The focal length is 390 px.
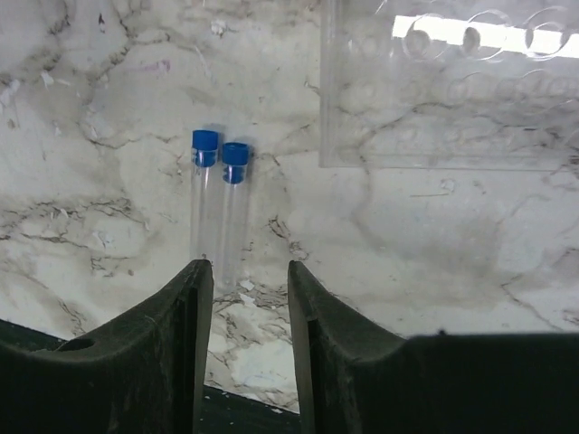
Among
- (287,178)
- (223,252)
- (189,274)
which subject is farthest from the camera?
(223,252)

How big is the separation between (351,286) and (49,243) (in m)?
0.189

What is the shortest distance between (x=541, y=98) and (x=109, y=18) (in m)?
0.200

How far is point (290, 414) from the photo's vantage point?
0.824ft

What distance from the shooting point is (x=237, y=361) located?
244mm

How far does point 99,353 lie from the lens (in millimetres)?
61

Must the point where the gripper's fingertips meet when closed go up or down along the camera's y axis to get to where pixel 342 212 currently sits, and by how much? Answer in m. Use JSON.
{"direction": "up", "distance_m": 0.022}

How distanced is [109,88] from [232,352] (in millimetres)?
169

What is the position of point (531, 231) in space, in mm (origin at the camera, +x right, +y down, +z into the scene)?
(112, 7, 189)

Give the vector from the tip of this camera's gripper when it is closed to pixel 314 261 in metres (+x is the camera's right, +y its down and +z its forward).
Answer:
(0.029, 0.004, 0.064)

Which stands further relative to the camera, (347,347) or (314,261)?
(314,261)

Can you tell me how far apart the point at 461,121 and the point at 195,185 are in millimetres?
132

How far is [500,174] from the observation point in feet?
0.600

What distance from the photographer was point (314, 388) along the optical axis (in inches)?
2.71

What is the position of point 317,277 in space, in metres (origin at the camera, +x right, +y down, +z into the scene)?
(0.015, 0.033, 0.215)

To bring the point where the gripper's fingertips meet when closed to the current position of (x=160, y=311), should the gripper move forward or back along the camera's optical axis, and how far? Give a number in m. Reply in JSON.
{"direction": "back", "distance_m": 0.057}

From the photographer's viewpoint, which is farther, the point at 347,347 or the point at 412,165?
the point at 412,165

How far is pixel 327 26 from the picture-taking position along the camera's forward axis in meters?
0.173

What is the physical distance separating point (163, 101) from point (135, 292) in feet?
0.392

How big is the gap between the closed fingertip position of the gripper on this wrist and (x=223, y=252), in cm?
7.5

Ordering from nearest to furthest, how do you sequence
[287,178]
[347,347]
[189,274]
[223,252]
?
[347,347] < [189,274] < [287,178] < [223,252]

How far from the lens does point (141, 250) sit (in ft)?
0.748

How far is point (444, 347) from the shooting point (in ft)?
0.113

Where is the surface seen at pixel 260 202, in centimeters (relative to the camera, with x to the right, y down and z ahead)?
(-1.6, -0.8, 20.6)

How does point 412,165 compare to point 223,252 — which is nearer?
point 412,165

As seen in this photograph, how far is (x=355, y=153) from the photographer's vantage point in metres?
0.190

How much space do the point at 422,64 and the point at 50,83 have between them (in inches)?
7.44
